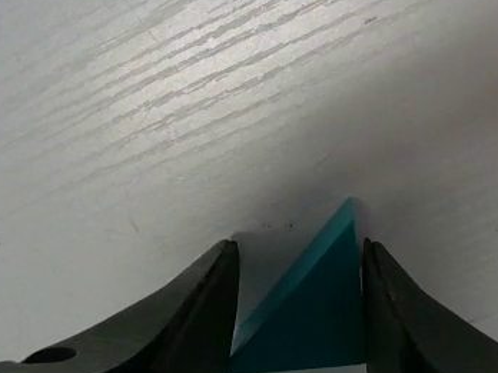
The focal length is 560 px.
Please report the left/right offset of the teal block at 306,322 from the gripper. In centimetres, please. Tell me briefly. Looks like 0.2 cm to the right.
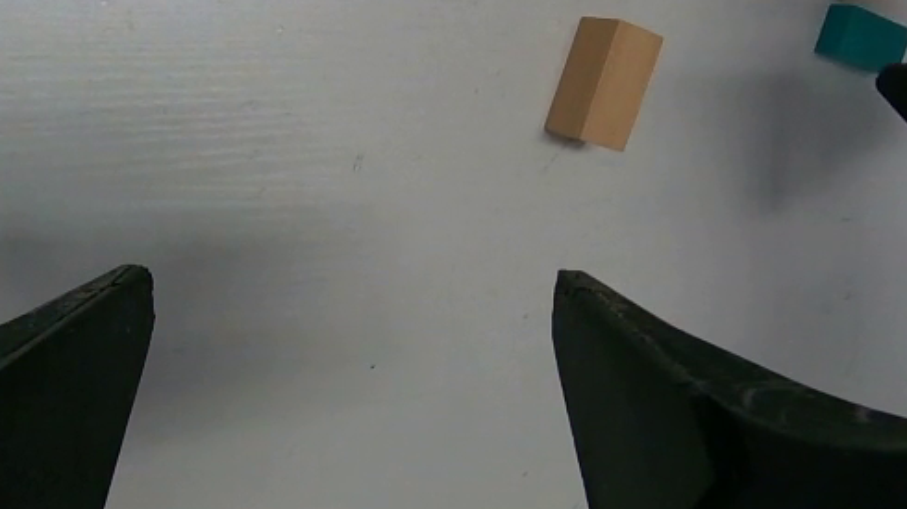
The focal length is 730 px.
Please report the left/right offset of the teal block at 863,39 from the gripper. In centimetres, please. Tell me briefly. Looks like 24.7 cm to the right.
